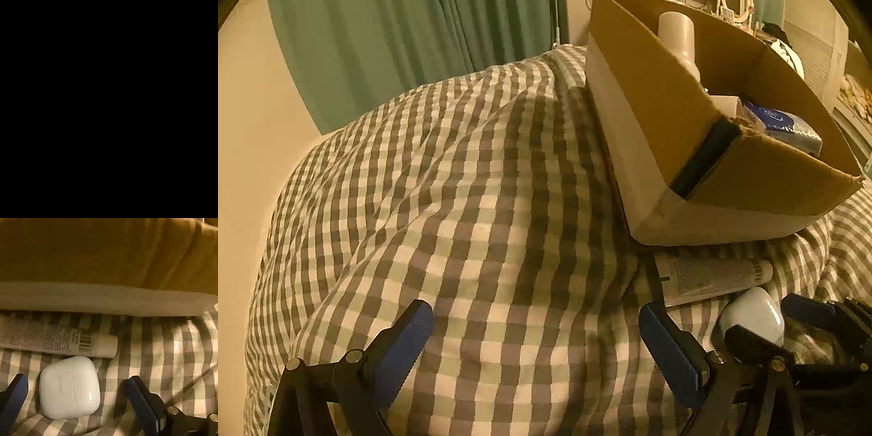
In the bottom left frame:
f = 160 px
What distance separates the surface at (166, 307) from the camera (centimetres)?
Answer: 9.2 cm
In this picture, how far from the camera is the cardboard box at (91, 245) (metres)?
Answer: 0.051 m
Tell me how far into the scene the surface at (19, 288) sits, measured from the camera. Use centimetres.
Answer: 7.2 cm
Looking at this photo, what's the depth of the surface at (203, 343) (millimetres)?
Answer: 113 mm
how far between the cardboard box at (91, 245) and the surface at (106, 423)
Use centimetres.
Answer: 10.2 cm
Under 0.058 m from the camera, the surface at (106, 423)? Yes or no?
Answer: no
